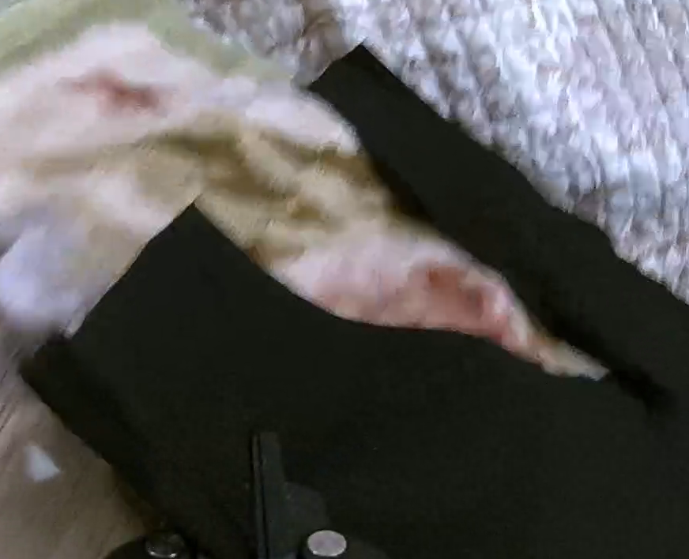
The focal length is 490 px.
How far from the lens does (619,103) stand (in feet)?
1.360

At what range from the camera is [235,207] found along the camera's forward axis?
8.74 inches

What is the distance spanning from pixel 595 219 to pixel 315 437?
1.479 feet

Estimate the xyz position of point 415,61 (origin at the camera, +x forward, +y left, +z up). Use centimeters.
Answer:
(41.1, -7.2, 19.7)

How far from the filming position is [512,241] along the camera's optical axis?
1.032 feet

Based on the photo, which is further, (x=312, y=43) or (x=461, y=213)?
(x=312, y=43)

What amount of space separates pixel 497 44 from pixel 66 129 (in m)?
0.367

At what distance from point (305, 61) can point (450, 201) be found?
20.4cm

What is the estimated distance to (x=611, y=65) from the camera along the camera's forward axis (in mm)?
404

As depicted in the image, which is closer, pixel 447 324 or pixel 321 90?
pixel 447 324

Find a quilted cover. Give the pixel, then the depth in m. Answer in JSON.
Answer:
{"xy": [525, 13], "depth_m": 0.387}

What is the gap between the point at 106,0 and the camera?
0.847ft

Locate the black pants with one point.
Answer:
(407, 408)

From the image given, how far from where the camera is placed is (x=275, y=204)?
243mm

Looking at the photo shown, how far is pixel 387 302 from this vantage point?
0.840ft

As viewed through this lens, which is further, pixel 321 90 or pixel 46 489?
pixel 321 90

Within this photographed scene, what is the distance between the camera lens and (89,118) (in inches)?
8.46

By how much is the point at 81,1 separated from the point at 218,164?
15.9 cm

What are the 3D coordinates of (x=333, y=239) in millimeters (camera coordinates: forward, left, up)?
(267, 6, 22)
